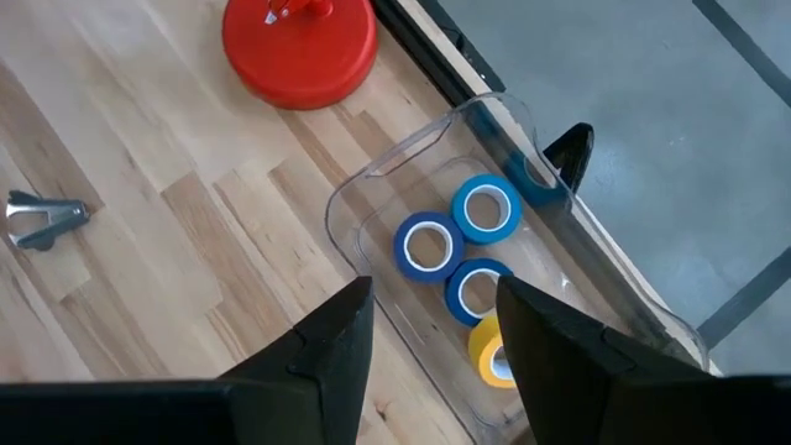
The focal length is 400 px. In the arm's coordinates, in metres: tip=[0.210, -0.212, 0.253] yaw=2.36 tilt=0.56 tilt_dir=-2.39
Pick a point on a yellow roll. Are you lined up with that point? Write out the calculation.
Yellow roll: at (485, 345)
Where the gripper would land: (407, 299)
Gap right in the image ≈ 0.060 m
Gap up in the image ≈ -0.036 m
Image right, in the arm's axes = (cos(yaw), sin(yaw)) = (cos(2.36), sin(2.36)) = (-0.710, 0.704)
Image up, in the arm's axes = (-sin(yaw), cos(yaw)) = (-0.704, -0.710)
Move = gap right × image right + gap up × image up = 0.060 × (-0.710, 0.704) + (-0.036) × (-0.704, -0.710) = (-0.017, 0.068) m
New position = tip + move = (0.210, -0.212) + (-0.017, 0.068) = (0.193, -0.144) m
Length of the move = √((-0.017)² + 0.068²) = 0.070 m
Lined up (within 0.02 m)? 0.070 ≥ 0.02, so no
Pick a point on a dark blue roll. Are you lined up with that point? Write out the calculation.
Dark blue roll: at (435, 221)
Where the gripper would land: (407, 299)
Gap right in the image ≈ 0.023 m
Gap up in the image ≈ 0.066 m
Image right, in the arm's axes = (cos(yaw), sin(yaw)) = (cos(2.36), sin(2.36)) = (-0.710, 0.704)
Image up, in the arm's axes = (-sin(yaw), cos(yaw)) = (-0.704, -0.710)
Move = gap right × image right + gap up × image up = 0.023 × (-0.710, 0.704) + 0.066 × (-0.704, -0.710) = (-0.063, -0.031) m
New position = tip + move = (0.210, -0.212) + (-0.063, -0.031) = (0.147, -0.243) m
Length of the move = √((-0.063)² + (-0.031)²) = 0.070 m
Lined up (within 0.02 m)? 0.070 ≥ 0.02, so no
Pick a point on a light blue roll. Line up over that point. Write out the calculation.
Light blue roll: at (487, 184)
Where the gripper would land: (407, 299)
Gap right in the image ≈ 0.070 m
Gap up in the image ≈ 0.101 m
Image right, in the arm's axes = (cos(yaw), sin(yaw)) = (cos(2.36), sin(2.36)) = (-0.710, 0.704)
Image up, in the arm's axes = (-sin(yaw), cos(yaw)) = (-0.704, -0.710)
Move = gap right × image right + gap up × image up = 0.070 × (-0.710, 0.704) + 0.101 × (-0.704, -0.710) = (-0.121, -0.022) m
New position = tip + move = (0.210, -0.212) + (-0.121, -0.022) = (0.089, -0.234) m
Length of the move = √((-0.121)² + (-0.022)²) = 0.123 m
Lined up to begin with (within 0.02 m)? 0.123 ≥ 0.02, so no
